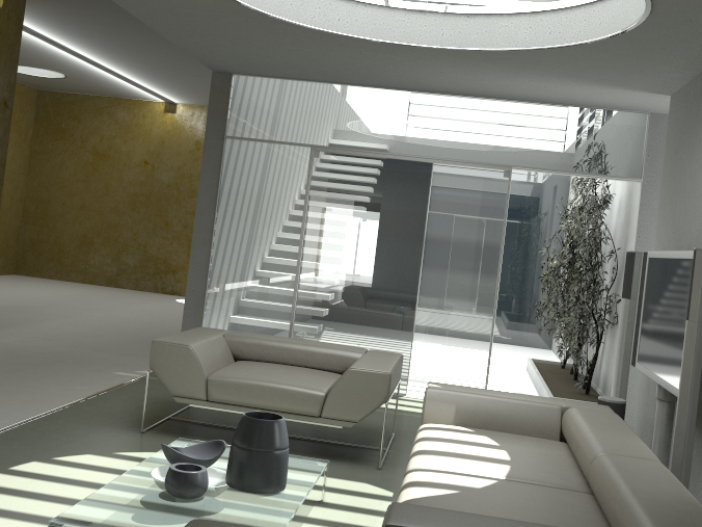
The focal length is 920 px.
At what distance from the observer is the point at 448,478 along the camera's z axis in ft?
12.1

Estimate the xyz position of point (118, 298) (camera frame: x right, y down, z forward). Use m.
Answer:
(-3.54, 0.54, 14.04)

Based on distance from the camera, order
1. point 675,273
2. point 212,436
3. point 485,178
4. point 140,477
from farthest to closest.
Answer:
point 485,178
point 212,436
point 675,273
point 140,477

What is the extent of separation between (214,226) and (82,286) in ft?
25.8

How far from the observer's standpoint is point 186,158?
51.7 feet

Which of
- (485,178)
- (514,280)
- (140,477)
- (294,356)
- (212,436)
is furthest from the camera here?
(514,280)

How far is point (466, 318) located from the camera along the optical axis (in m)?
8.07

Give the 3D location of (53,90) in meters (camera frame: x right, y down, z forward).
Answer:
(-5.24, -3.03, 16.04)

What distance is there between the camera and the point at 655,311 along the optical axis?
18.6 ft

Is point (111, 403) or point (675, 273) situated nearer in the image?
point (675, 273)

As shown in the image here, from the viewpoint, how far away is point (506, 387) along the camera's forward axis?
951 centimetres

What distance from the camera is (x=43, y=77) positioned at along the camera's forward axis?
1450cm

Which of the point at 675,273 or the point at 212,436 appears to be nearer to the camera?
the point at 675,273

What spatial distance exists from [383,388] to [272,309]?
3.04 m

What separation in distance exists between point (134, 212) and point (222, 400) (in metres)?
10.9

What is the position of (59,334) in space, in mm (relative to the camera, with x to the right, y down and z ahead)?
(-2994, 724, 9481)

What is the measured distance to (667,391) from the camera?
542 centimetres

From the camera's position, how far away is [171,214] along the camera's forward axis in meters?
15.8

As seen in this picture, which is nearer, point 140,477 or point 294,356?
point 140,477

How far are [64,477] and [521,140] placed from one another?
16.4 ft

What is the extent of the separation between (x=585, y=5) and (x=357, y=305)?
3.49 meters

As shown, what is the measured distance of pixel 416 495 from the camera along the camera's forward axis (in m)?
3.41

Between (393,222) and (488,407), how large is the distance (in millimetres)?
3407
